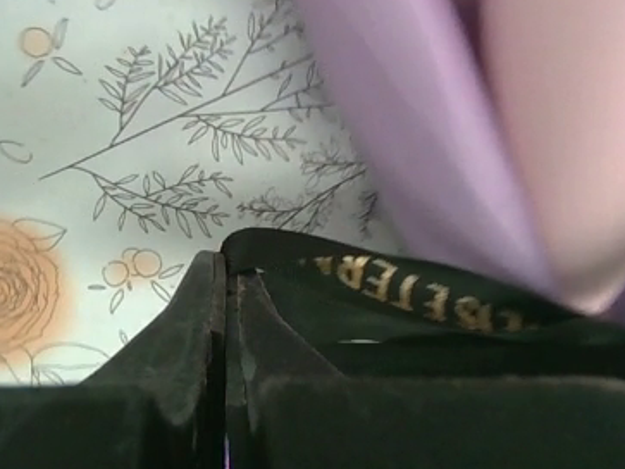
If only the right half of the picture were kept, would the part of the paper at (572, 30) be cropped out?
no
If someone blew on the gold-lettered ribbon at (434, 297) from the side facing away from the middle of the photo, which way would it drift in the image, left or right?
left
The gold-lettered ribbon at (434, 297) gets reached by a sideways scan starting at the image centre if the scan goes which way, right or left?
right
